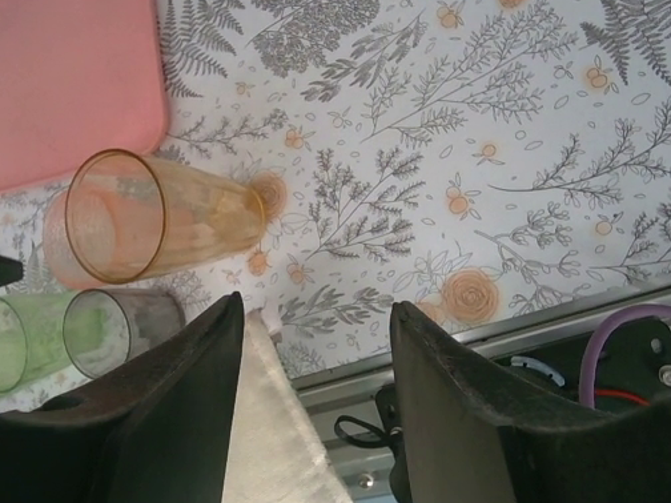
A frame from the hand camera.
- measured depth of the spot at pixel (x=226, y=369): 12.4 cm
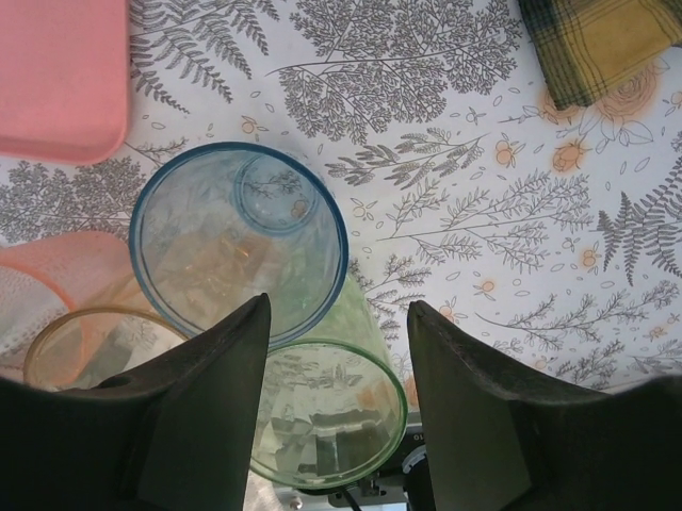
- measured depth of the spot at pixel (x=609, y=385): 35.7 cm
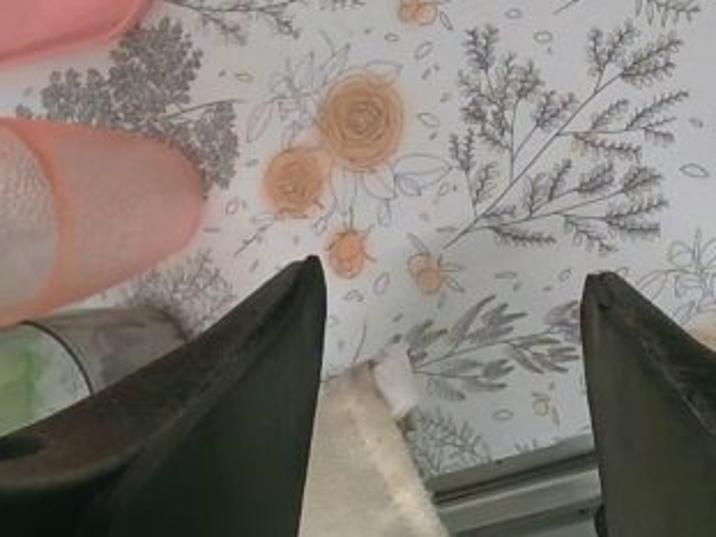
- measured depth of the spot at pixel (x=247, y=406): 10.1 cm
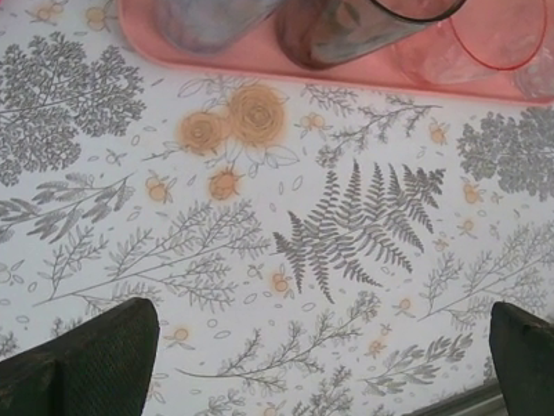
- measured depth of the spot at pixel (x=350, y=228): 41.6 cm
